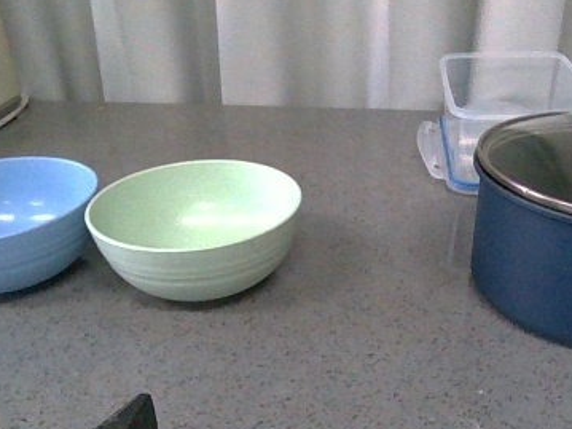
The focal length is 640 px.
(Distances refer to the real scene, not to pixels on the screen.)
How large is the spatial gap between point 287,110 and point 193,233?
34.7 cm

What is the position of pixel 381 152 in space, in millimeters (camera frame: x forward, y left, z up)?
(640, -97, 62)

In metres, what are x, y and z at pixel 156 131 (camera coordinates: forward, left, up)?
(0.725, 0.140, 0.090)

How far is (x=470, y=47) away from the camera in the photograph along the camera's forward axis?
74.5 centimetres

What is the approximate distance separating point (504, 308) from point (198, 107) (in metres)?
0.522

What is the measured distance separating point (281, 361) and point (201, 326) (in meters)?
0.061

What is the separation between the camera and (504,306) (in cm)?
37.0

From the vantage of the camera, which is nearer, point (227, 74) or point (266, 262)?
point (266, 262)

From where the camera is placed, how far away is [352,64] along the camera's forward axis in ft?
2.525

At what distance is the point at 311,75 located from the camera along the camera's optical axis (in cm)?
78.9

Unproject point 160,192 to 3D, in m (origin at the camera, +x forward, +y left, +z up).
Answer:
(0.464, 0.088, 0.015)

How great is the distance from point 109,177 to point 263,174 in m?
0.211

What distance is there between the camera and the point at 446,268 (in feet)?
1.413

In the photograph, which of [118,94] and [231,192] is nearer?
[231,192]

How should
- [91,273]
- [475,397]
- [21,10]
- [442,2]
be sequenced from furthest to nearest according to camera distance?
[21,10]
[442,2]
[91,273]
[475,397]

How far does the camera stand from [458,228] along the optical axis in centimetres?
48.2

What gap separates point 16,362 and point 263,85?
1.641 ft

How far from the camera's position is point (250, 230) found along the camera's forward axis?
0.465 m

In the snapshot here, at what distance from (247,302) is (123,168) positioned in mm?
280

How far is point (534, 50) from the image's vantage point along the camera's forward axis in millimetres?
698

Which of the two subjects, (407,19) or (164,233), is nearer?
(164,233)

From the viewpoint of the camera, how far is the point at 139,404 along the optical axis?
96 millimetres

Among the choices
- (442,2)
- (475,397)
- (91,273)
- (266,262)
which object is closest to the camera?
(475,397)
